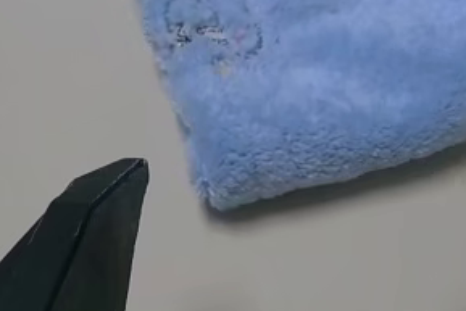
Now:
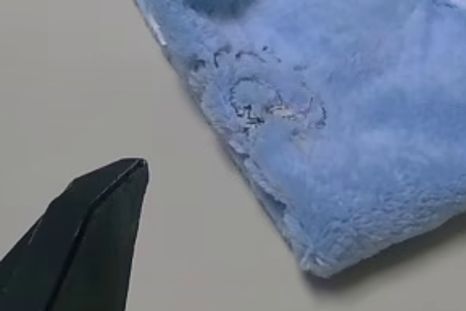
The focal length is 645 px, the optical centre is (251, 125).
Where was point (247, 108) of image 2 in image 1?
[179, 25]
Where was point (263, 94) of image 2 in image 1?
[199, 13]
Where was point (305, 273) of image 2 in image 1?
[204, 203]
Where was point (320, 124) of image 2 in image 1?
[250, 53]
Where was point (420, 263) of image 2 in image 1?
[329, 214]
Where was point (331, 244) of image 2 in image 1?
[224, 175]
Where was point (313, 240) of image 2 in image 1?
[207, 169]
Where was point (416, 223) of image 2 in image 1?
[326, 170]
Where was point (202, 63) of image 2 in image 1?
out of view
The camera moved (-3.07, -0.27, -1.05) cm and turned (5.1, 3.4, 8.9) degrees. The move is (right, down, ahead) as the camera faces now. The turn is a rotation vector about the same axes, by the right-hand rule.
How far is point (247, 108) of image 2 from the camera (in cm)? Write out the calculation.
Match in image 1: (179, 25)
Lens distortion: small
With the camera's turn undone = (179, 25) rotated by (-5.1, -3.4, -8.9) degrees = (131, 98)
Parallax in x = 131 - 247 = -116 px
Pixels from centre = 131 - 251 = -120 px
Depth = (focal length * move right - pixels from centre * move ahead) / parallax = (645 * (-3.07) - (-120) * (-1.05)) / (-116) = (-1980.15 - 126) / (-116) = -2106.15 / (-116) = 18.2 cm
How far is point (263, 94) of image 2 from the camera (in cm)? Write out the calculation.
Match in image 1: (199, 13)
Lens distortion: small
With the camera's turn undone = (199, 13) rotated by (-5.1, -3.4, -8.9) degrees = (149, 83)
Parallax in x = 149 - 263 = -114 px
Pixels from centre = 149 - 251 = -102 px
Depth = (focal length * move right - pixels from centre * move ahead) / parallax = (645 * (-3.07) - (-102) * (-1.05)) / (-114) = (-1980.15 - 107.1) / (-114) = -2087.25 / (-114) = 18.3 cm
